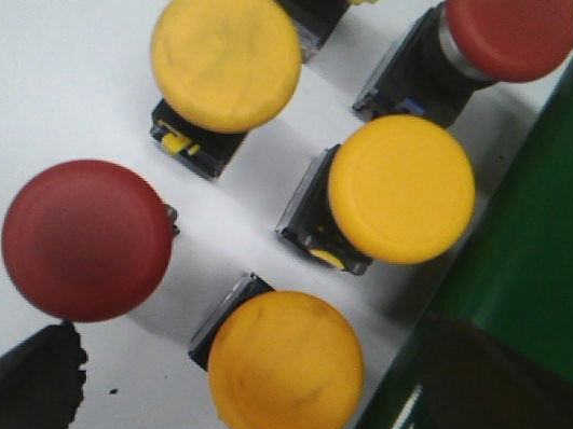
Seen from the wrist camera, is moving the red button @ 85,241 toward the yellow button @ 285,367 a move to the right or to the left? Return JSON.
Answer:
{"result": "right"}
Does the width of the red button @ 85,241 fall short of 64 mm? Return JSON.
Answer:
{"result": true}
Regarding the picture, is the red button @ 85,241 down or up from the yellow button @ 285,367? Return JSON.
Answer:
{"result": "up"}
